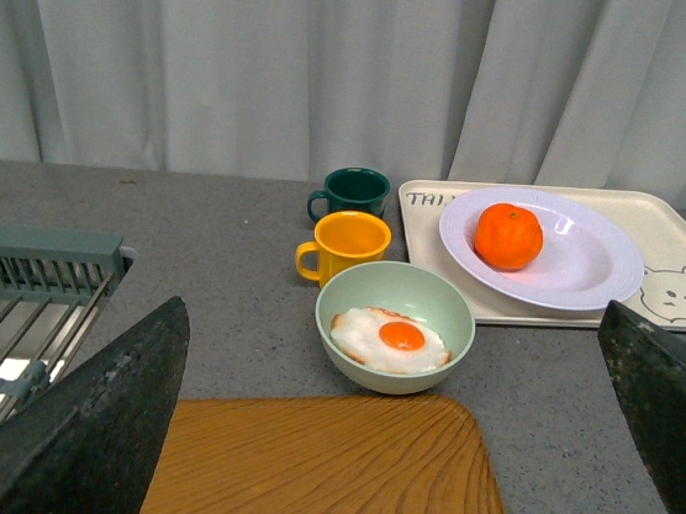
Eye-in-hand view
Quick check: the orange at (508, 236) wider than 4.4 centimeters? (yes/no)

yes

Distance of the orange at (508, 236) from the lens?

about 52.9 centimeters

